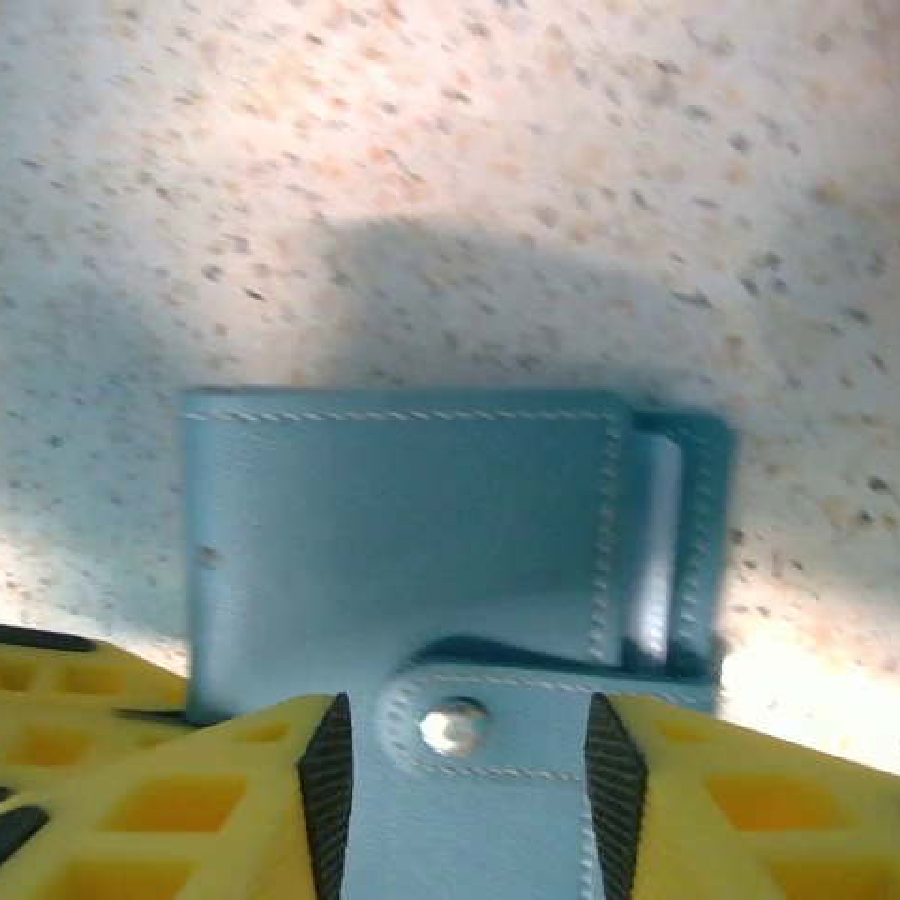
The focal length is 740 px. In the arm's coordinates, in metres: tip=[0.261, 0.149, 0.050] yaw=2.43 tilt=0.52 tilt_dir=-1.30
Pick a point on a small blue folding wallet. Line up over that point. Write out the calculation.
Small blue folding wallet: at (469, 561)
Where the gripper would land: (523, 667)
Offset right in the image ≈ -0.007 m
Offset up in the image ≈ 0.016 m
Image right, in the arm's axes = (cos(yaw), sin(yaw)) = (cos(2.43), sin(2.43)) = (-0.757, 0.653)
Image up, in the arm's axes = (-sin(yaw), cos(yaw)) = (-0.653, -0.757)
Move = offset right · image right + offset up · image up = -0.007 · (-0.757, 0.653) + 0.016 · (-0.653, -0.757) = (-0.005, -0.017) m
New position = tip + move = (0.261, 0.149) + (-0.005, -0.017) = (0.256, 0.132) m
Length of the move = √((-0.005)² + (-0.017)²) = 0.018 m
Already lined up (within 0.02 m)? 0.018 < 0.02, so yes
